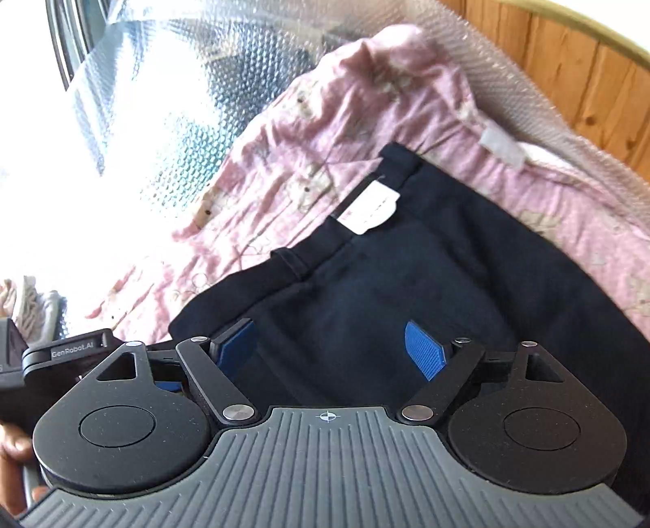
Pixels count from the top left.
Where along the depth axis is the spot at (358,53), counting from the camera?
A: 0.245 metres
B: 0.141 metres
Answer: A
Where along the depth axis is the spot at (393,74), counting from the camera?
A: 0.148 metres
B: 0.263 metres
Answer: B
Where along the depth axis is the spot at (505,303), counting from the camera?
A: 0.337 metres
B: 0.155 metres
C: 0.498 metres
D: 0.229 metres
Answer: D
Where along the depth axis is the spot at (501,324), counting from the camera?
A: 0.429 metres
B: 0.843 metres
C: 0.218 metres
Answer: C
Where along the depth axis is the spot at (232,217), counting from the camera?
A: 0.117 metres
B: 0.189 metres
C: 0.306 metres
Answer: C
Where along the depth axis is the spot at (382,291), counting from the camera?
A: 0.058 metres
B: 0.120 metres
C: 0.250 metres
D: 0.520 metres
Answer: C
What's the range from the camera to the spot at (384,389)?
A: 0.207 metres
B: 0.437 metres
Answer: A
